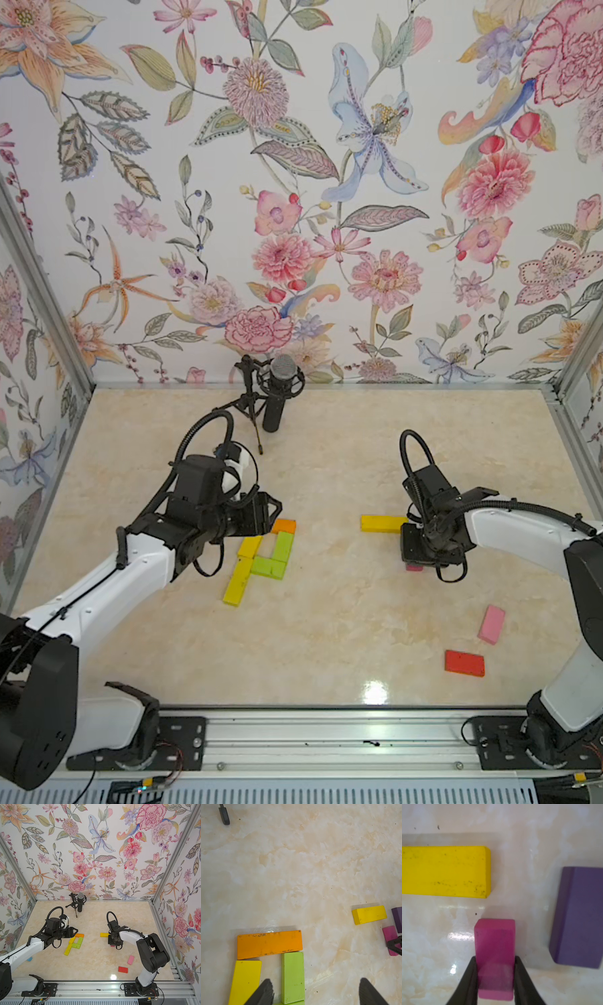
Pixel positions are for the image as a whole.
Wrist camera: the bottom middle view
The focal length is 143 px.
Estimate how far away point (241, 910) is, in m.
0.201
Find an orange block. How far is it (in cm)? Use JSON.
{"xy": [268, 944], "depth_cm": 19.4}
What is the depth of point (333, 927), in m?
0.270
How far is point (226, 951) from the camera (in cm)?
18.1
